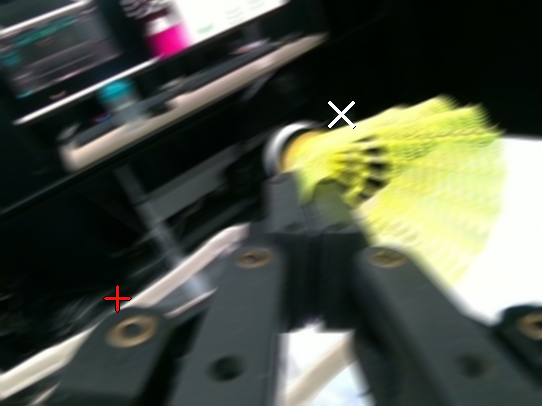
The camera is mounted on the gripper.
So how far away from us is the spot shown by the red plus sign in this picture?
1.69 m

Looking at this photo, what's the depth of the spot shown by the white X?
1.38 m

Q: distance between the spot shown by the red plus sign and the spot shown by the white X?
1.28 m

